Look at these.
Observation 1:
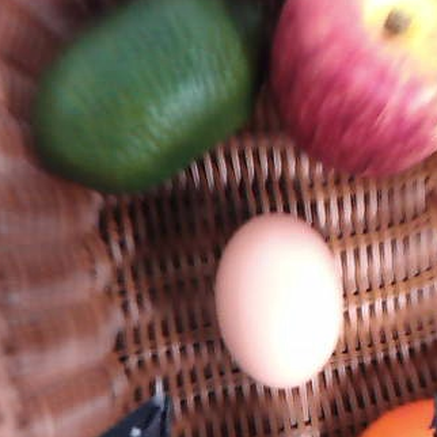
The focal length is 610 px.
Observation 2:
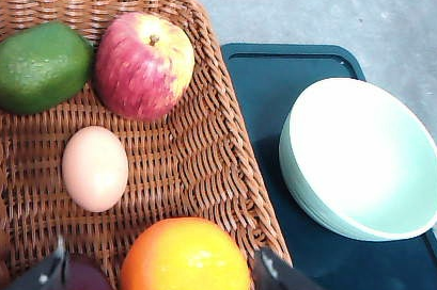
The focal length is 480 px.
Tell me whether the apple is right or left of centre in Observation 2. left
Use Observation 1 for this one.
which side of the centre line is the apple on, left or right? right
